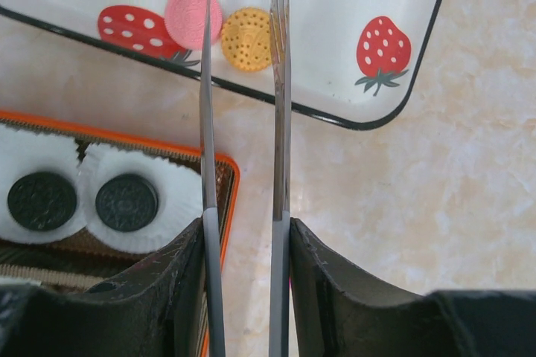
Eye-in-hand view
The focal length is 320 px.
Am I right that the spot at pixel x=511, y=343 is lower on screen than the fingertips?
yes
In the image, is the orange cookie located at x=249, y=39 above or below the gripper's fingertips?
above
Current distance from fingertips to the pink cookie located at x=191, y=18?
18.5 cm
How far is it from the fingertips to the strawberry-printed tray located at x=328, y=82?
17.4 cm
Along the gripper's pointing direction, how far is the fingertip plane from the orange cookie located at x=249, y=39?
16.7 cm
